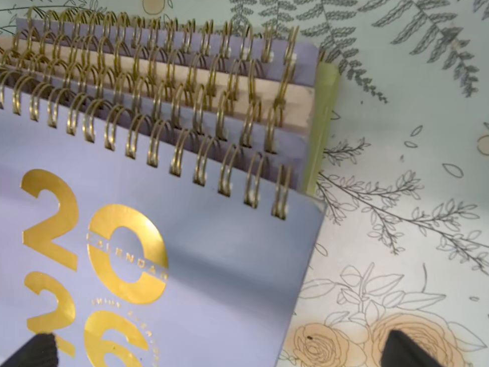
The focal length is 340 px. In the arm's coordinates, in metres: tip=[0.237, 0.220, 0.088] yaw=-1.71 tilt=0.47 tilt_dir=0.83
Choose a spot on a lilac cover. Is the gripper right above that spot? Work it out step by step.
Lilac cover: pixel (217, 320)
Going straight down, the gripper lands at: (234, 317)
Gap right in the picture ~ -0.006 m
Gap up in the picture ~ -0.003 m
Picture right, in the arm's axes = (cos(yaw), sin(yaw)) = (cos(-1.71), sin(-1.71)) = (-0.139, -0.990)
Picture up, in the arm's axes = (-sin(yaw), cos(yaw)) = (0.990, -0.139)
Move = gap right * picture right + gap up * picture up = -0.006 * (-0.139, -0.990) + (-0.003) * (0.990, -0.139) = (-0.002, 0.006) m
Target = tip + move = (0.237, 0.220) + (-0.002, 0.006) = (0.235, 0.226) m
Distance to move = sqrt((-0.002)**2 + 0.006**2) = 0.006 m
Lined up (within 0.02 m)? 0.006 < 0.02, so yes
